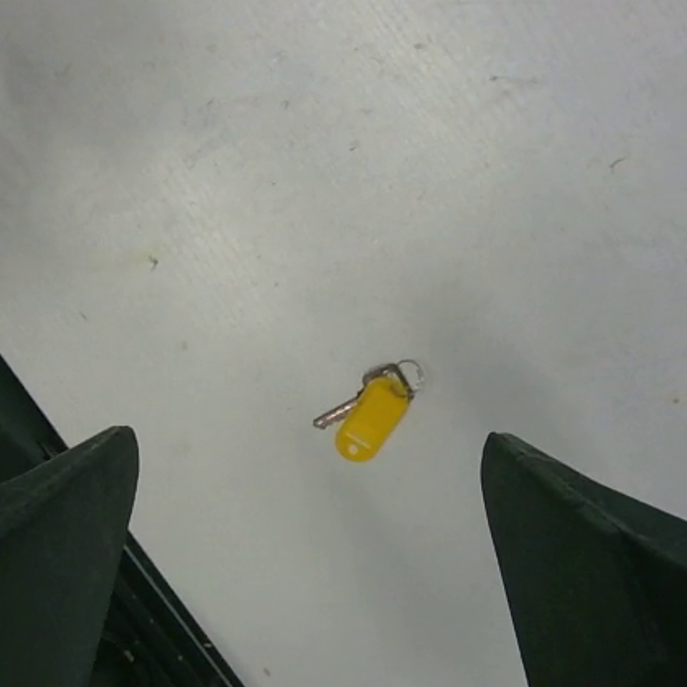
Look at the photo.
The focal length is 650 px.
Estimate how far the glossy yellow plastic key tag located at (369, 416) sits to the left or right of the gripper tips. In centimetres, please. Count right as positive. 2.7
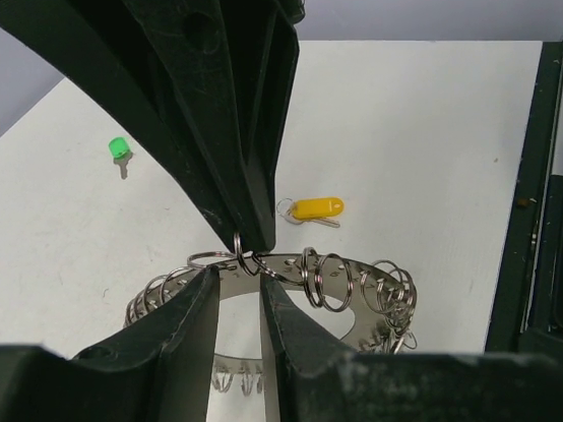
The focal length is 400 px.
Estimate how far the yellow key located at (310, 208) sits to the left or right of the gripper tips. In centimetres, please. Positive means right. 5.8
